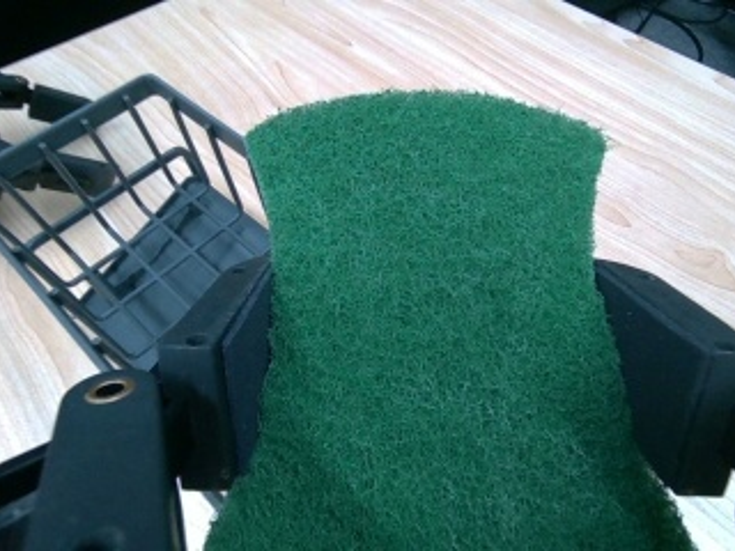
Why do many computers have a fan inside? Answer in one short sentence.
The fan moves air to keep the parts from overheating.

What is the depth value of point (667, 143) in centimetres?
The scene depth at point (667, 143) is 32.6 cm.

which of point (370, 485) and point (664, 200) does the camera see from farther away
Between point (370, 485) and point (664, 200), the object deeper in the scene is point (664, 200).

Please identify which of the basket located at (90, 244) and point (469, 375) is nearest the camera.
Between the basket located at (90, 244) and point (469, 375), the one that comes first in depth is point (469, 375).

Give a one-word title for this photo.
Gripped

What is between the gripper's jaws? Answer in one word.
Scourer

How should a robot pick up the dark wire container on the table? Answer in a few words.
Grip it by the rim

